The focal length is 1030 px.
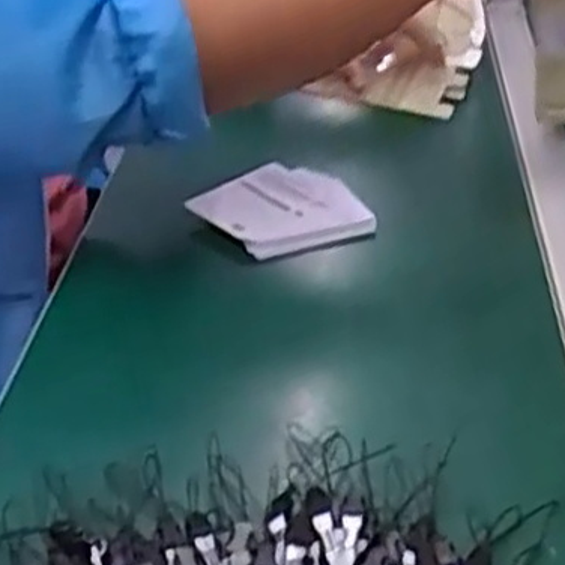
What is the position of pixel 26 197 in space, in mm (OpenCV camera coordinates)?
(-167, -56, 674)

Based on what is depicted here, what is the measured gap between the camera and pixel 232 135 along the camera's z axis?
0.890 m

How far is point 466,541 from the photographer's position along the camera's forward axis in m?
0.455

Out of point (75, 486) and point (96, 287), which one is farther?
point (96, 287)

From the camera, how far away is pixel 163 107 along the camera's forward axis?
61.3 centimetres

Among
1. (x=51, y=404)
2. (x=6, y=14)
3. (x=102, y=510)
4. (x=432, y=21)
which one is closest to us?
(x=102, y=510)

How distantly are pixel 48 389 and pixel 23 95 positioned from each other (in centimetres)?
18.9

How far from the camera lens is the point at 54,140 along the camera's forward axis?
621 millimetres

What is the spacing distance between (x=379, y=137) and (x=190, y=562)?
1.901 ft

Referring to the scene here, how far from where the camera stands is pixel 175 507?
0.476 metres

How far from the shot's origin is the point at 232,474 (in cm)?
48.5

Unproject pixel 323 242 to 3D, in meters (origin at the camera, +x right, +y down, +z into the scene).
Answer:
(0.028, -0.027, 0.684)

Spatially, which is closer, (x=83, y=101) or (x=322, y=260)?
(x=83, y=101)

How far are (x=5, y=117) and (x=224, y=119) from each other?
288 mm

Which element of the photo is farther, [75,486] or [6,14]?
[6,14]

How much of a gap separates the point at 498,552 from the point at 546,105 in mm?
483

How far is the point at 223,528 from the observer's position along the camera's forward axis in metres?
0.461

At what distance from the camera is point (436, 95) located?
0.941 m

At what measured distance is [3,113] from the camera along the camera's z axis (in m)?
0.606

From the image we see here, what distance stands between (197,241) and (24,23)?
0.623 feet

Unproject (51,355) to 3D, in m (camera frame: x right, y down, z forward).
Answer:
(-0.144, 0.045, 0.654)

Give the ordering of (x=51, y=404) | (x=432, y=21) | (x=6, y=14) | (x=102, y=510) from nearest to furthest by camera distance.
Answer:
(x=102, y=510) → (x=6, y=14) → (x=51, y=404) → (x=432, y=21)
